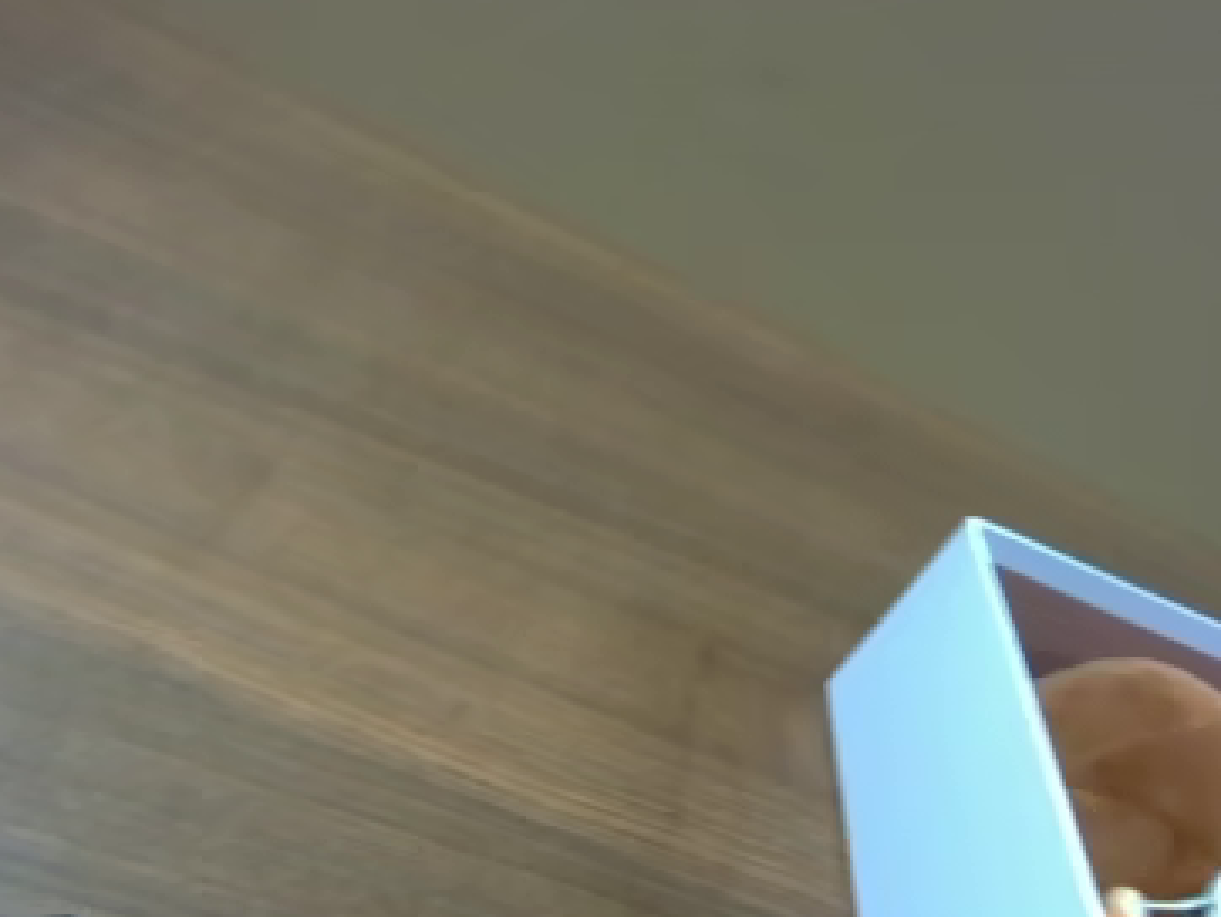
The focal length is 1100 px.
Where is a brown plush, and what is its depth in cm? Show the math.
Location: (1155, 740)
Opposite edges: (1127, 660), (1202, 891)
Span in the image = √((1202 − 1127)² + (891 − 660)²) = 243 px
Physical span ≈ 7.4 cm
Distance = focal length × physical span / span in the image = 1100 × 7.4 / 243 = 33.5 cm
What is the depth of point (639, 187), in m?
0.587
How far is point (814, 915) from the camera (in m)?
0.337
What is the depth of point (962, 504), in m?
0.578
